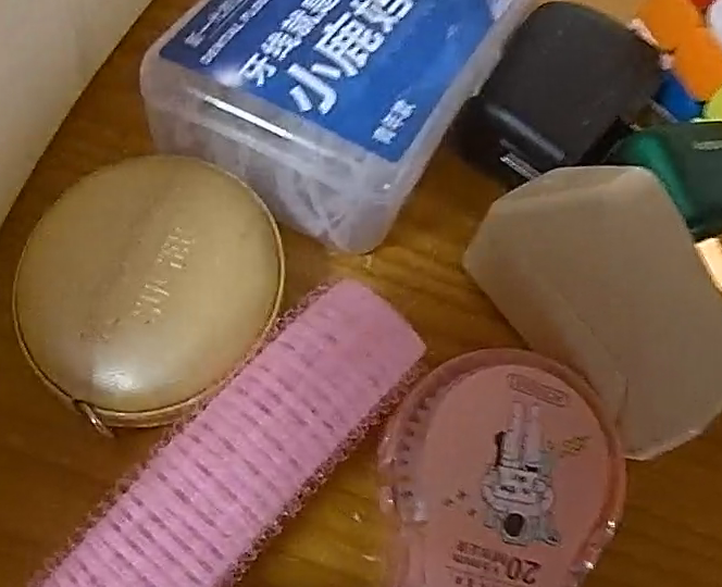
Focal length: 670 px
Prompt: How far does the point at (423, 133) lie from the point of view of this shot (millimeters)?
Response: 121 millimeters

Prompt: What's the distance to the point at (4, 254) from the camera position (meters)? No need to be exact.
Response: 0.13 meters

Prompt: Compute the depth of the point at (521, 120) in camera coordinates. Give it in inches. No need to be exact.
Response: 6 inches

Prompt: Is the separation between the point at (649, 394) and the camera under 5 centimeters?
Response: no

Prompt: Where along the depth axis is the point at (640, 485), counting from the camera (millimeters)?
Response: 137 millimeters

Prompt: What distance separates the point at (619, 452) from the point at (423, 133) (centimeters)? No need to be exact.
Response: 7 centimeters

